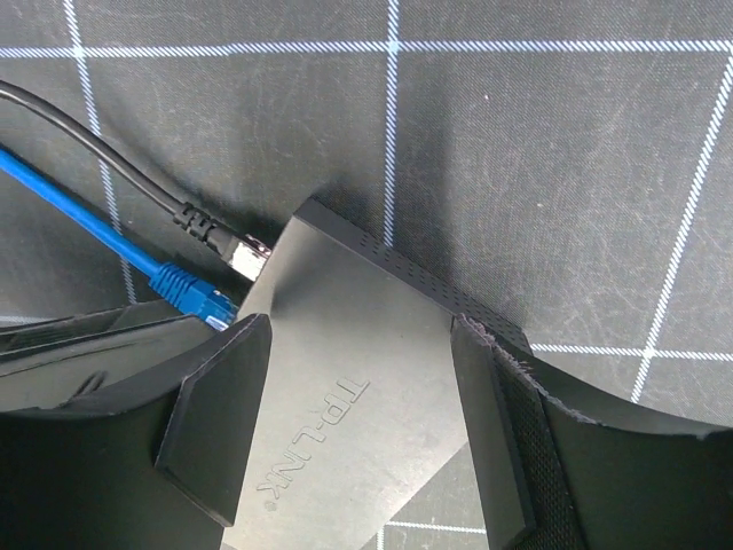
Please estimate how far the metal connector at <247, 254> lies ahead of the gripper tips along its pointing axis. roughly 0.025m
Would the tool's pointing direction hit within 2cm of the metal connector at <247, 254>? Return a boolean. false
